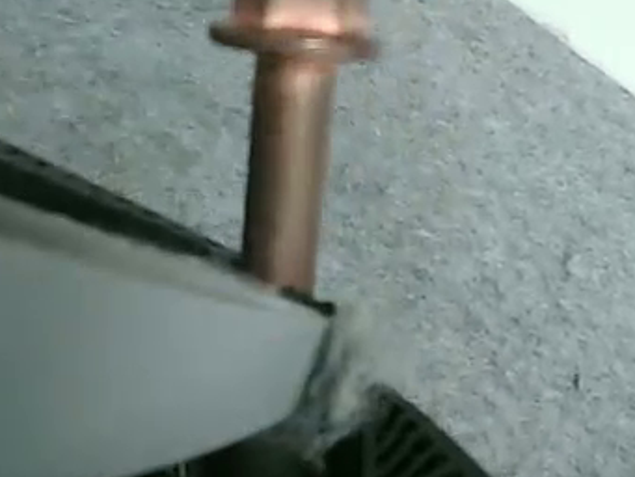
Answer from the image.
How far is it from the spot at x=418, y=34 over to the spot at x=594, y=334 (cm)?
17.5 cm.
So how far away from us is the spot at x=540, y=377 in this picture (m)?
0.276 m.
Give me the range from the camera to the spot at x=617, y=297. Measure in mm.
320 mm.
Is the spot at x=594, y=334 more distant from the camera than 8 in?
Yep.
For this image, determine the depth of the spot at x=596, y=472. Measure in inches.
10.1 in.
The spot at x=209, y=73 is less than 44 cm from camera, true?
Yep.
